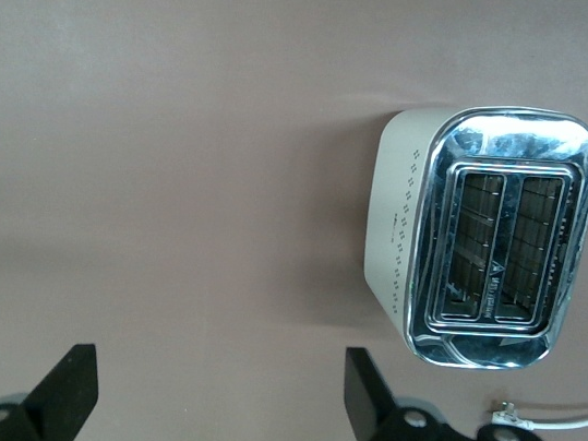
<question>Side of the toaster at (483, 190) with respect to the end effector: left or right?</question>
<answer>Right</answer>
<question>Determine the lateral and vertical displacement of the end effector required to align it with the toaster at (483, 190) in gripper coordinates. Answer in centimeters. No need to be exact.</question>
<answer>Right 22 centimeters / up 5 centimeters</answer>
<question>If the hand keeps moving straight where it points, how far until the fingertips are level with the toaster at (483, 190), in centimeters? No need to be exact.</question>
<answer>22 centimeters</answer>
